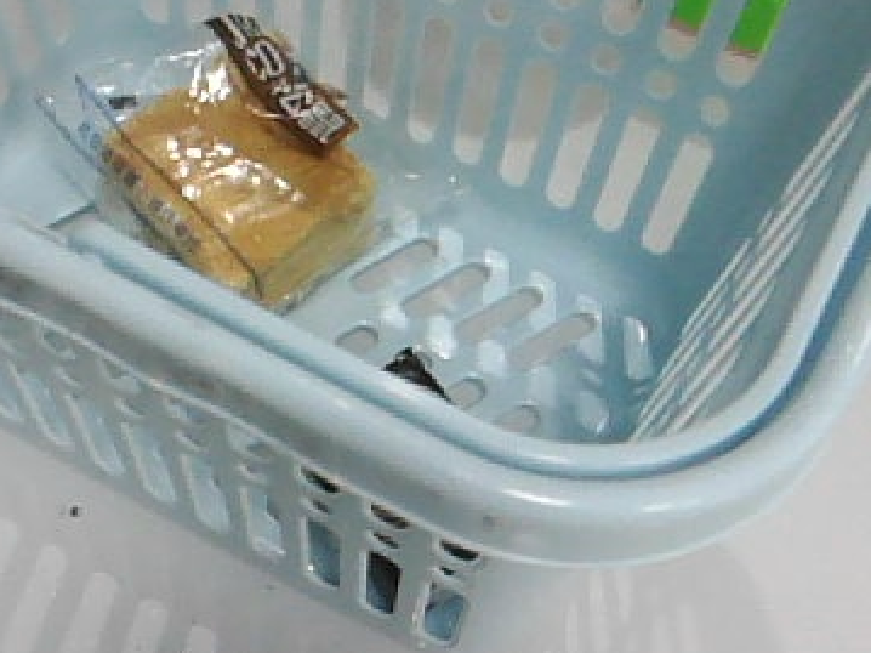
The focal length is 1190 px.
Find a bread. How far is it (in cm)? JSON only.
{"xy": [260, 212], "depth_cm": 39.5}
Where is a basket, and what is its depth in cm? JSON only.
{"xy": [644, 297], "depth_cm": 43.9}
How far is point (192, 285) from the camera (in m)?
0.22
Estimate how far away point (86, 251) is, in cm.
22.5
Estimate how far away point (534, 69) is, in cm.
39.9
